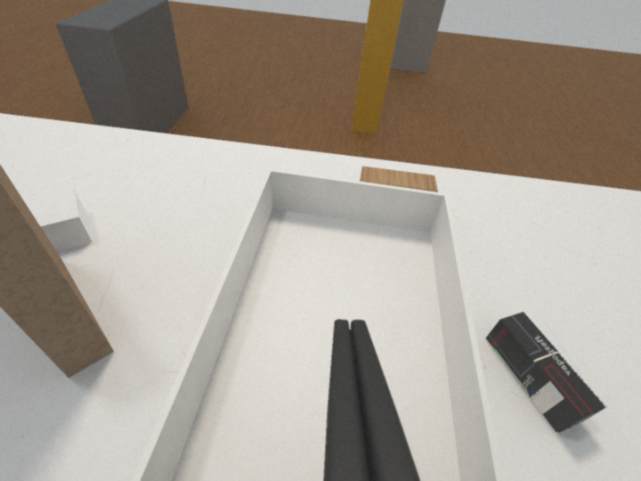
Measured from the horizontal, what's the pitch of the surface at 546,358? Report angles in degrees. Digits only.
0
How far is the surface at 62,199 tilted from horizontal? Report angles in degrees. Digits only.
0
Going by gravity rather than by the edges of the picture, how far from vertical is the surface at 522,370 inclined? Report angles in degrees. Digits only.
0
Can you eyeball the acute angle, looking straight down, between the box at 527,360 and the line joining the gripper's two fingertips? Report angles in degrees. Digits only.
69
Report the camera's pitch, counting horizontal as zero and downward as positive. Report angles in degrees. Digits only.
45
